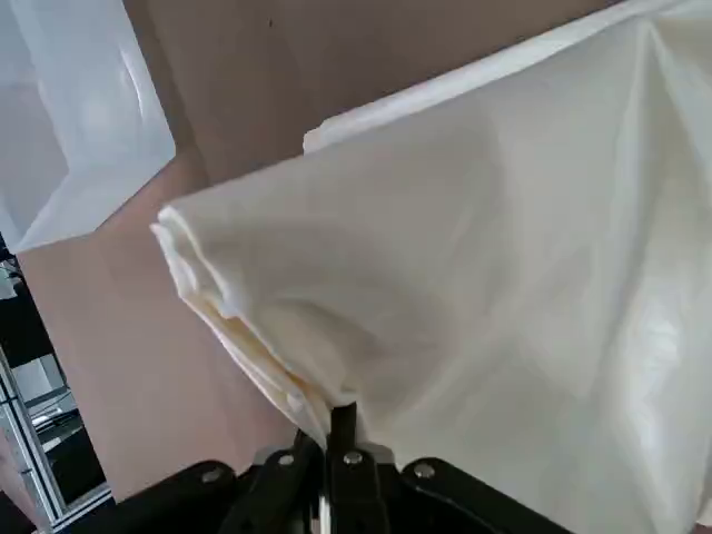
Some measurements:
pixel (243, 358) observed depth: 14.6 centimeters
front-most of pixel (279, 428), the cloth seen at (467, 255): The cloth seen at (467, 255)
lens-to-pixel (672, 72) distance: 17.7 centimeters
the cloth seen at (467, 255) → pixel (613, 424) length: 12.5 centimeters
